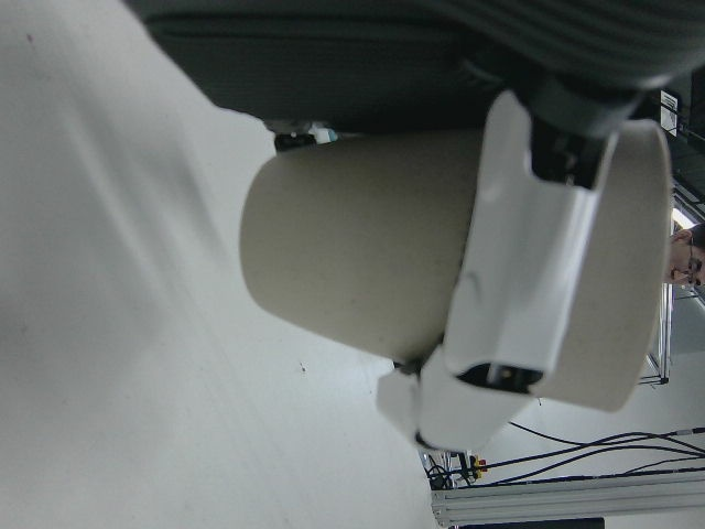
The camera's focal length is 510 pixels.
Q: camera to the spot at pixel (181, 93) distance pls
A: Approx. 29.5 cm.
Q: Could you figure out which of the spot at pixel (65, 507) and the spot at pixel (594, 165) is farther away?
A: The spot at pixel (65, 507).
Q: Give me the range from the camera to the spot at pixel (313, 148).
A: Approx. 13.5 cm.
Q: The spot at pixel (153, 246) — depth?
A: Approx. 24.4 cm.
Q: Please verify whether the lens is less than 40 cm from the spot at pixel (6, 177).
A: Yes.
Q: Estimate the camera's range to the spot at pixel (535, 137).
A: Approx. 7.4 cm.
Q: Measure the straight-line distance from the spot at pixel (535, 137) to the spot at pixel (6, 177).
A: Approx. 17.4 cm.
